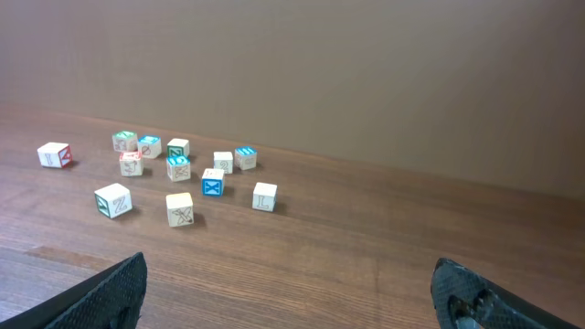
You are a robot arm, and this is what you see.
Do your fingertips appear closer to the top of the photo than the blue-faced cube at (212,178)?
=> no
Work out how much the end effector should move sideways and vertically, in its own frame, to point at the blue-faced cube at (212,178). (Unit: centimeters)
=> left 11.7; down 13.2
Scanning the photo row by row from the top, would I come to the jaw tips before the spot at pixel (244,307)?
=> yes
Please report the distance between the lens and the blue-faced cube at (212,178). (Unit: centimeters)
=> 44.1
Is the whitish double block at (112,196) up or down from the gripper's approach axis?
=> down
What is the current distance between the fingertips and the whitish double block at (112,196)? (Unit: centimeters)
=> 35.5
